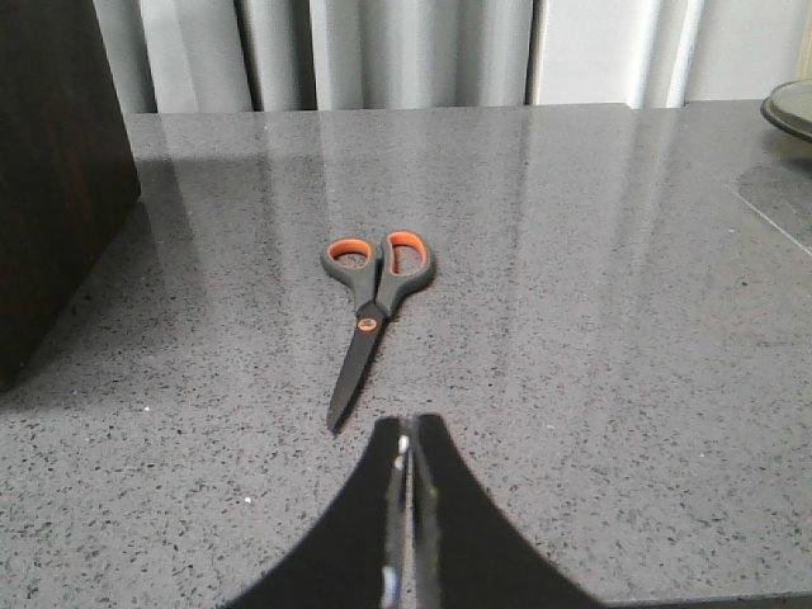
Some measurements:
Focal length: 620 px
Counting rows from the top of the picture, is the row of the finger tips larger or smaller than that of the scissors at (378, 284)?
larger
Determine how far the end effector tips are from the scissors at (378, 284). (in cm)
29.7
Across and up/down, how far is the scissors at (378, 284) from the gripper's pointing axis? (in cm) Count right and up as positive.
[-1.8, -6.9]
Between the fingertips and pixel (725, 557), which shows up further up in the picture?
the fingertips
